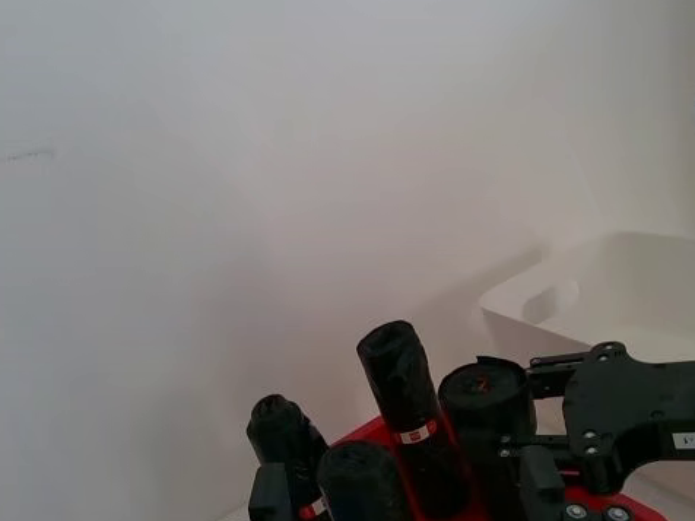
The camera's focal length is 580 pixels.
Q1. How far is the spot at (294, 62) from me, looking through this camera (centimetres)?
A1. 49.8 centimetres

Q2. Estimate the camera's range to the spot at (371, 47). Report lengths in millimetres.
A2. 527 millimetres

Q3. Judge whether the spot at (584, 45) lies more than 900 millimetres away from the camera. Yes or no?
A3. No

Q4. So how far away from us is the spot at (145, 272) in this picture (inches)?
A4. 18.5 inches

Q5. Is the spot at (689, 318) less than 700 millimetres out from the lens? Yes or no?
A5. Yes

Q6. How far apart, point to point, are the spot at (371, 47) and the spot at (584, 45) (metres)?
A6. 0.268 metres

